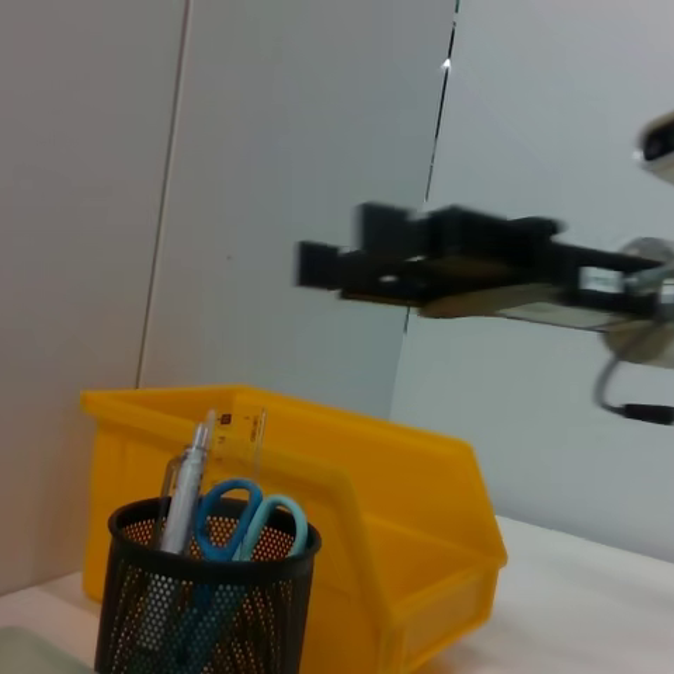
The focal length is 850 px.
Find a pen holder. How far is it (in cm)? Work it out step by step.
Pixel: (180, 614)
Opposite edges: (105, 583), (308, 603)
Apparent span = sqrt((308 - 105)^2 + (603 - 583)^2) = 204 px
Actual span ≈ 7.6 cm
Distance from the camera = focal length * actual span / apparent span = 850 * 7.6 / 204 = 31.7 cm
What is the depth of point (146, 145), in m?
0.527
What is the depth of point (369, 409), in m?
0.871
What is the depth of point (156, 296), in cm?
55.8
